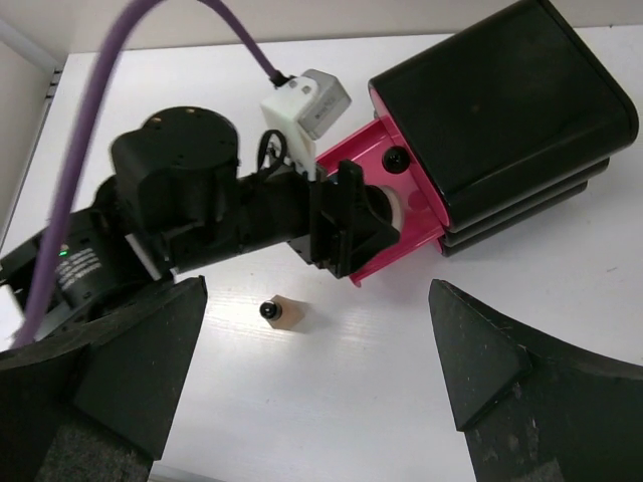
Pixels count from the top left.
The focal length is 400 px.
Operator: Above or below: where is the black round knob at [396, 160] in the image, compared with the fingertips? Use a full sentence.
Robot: The black round knob at [396, 160] appears above the fingertips in the image.
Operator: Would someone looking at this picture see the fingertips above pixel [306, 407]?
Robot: Yes.
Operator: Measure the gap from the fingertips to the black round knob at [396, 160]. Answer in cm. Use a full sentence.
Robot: The black round knob at [396, 160] is located 29.8 centimeters from the end effector's fingertips.
